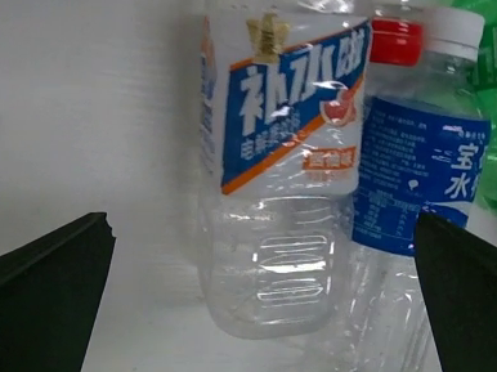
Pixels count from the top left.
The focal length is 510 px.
Splitting the image with a vertical line between the blue-and-orange bottle at (283, 110) and the blue-labelled bottle at (419, 187), is the blue-and-orange bottle at (283, 110) in the left or right part?
Answer: left
Suppose a camera move to centre the blue-labelled bottle at (419, 187) is too small. Which side of centre will the blue-labelled bottle at (419, 187) still be on, right or left?
Answer: right
